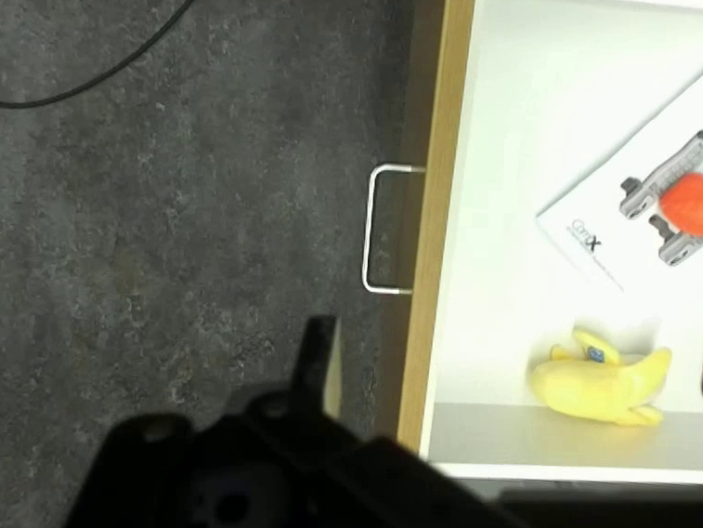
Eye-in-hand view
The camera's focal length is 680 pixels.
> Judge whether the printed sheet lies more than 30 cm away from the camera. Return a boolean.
true
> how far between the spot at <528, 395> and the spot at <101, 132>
94 cm
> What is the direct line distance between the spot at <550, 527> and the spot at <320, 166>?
121 cm
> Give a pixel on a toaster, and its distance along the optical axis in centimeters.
The camera can't see the toaster from here.
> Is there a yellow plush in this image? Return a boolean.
true
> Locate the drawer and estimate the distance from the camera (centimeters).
<524, 83>, 53 cm
